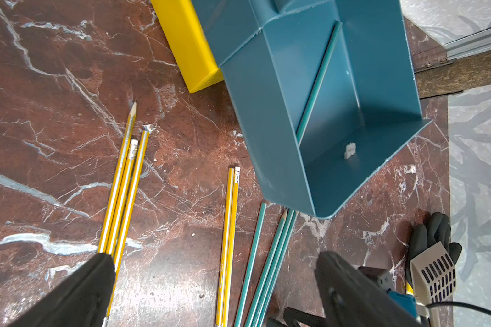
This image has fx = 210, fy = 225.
Input: Along the gripper's forward direction, how far do the fingertips have left to the yellow pencil @ (109, 213)? Reply in plain English.
Output: Something like 9.3 cm.
Input: If I'm looking through this camera, how far away is the teal pencil @ (263, 208)? Reply in plain English.
Output: The teal pencil @ (263, 208) sits about 28.3 cm away.
Input: how much to nudge the hand left or right for the teal pencil @ (263, 208)
Reply in plain English.
Output: It's 6.5 cm to the right.
Input: how far is the yellow pencil @ (109, 213) off the gripper centerline, left or right? Reply in plain English.
Output: For the yellow pencil @ (109, 213): 10.2 cm to the left.
